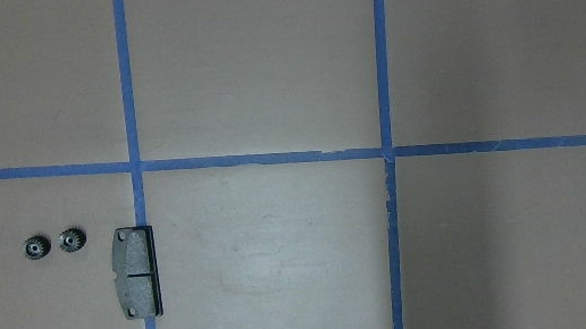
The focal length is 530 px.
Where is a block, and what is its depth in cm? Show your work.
Location: (137, 273)
Endpoints: (129, 227), (142, 319)
Span in pixels = √((142 − 129)² + (319 − 227)²) = 93 px
True span ≈ 9.0 cm
Depth = focal length × true span ÷ span in pixels = 530 × 9.0 ÷ 93 = 51.3 cm
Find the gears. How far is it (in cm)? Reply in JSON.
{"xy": [36, 247], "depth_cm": 49.9}
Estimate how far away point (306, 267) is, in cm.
50.9
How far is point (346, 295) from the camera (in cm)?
51.2
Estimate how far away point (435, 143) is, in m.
0.500
